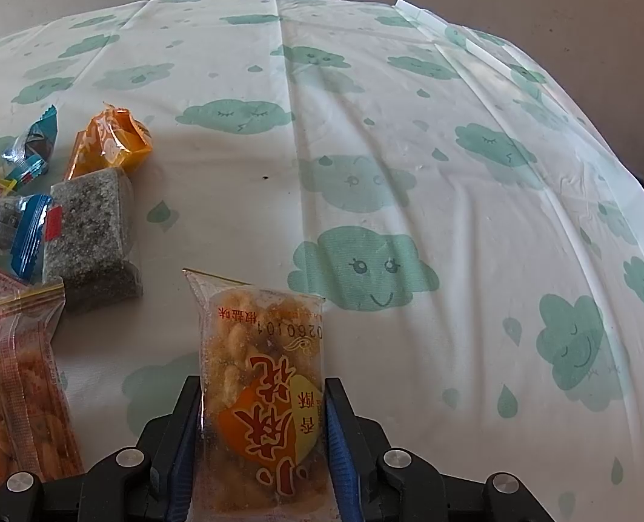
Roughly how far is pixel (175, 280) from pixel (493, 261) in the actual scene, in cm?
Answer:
It comes to 15.3 cm.
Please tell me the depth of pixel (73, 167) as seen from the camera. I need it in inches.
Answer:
Roughly 5.9 in from the viewpoint.
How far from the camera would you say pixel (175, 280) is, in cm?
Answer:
Roughly 14.5 cm from the viewpoint.
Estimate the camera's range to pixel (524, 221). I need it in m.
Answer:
Pixel (524, 221) sits about 0.203 m away.
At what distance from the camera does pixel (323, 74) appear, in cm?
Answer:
That's 26.9 cm.
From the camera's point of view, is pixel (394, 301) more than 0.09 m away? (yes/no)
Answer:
yes
